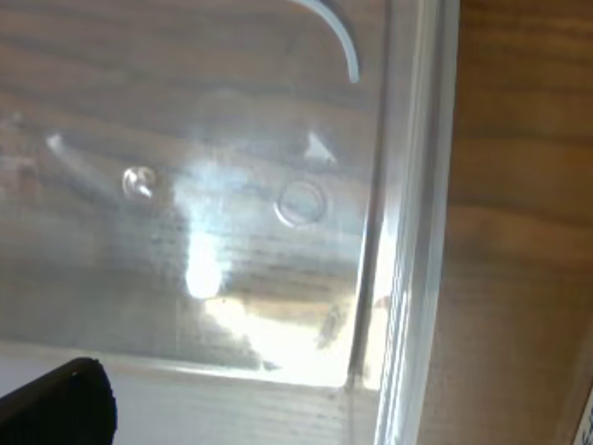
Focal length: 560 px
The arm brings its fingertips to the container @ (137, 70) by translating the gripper 8.0 cm left, 3.1 cm up and 12.4 cm forward.
